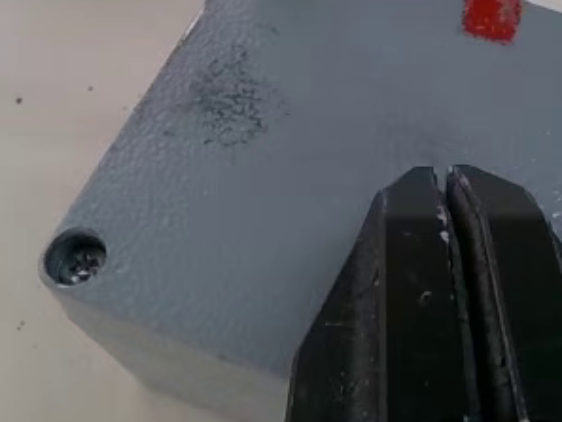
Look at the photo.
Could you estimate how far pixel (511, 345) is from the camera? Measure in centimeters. The camera is 6.3 cm from pixel (511, 345).
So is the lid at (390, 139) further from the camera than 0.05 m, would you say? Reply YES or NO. YES
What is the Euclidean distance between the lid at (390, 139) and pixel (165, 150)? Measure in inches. Approximately 1.3 in.
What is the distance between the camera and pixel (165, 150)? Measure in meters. Close to 0.107 m.
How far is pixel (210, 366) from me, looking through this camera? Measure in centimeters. Looks like 10.3 cm.
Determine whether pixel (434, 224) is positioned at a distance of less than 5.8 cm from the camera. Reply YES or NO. NO
